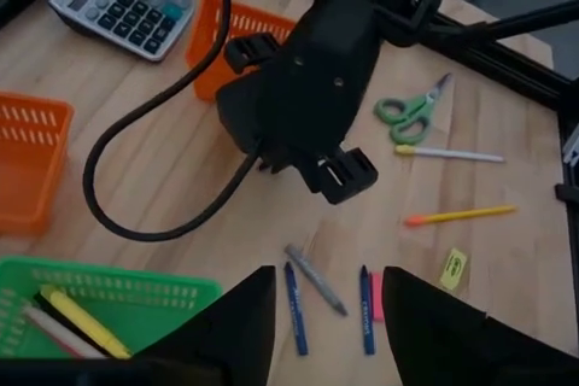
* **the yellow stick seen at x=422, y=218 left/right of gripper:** right
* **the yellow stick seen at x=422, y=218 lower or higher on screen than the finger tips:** higher
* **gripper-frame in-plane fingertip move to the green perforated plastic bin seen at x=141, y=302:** 0.142 m to the left / 0.117 m down
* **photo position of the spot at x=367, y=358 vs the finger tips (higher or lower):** lower
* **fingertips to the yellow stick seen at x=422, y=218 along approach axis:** 0.334 m
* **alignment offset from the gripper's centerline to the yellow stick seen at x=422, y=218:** 0.131 m to the right / 0.098 m down
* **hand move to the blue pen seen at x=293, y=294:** 0.017 m to the left / 0.137 m down / 0.228 m forward
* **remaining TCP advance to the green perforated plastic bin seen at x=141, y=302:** 0.182 m
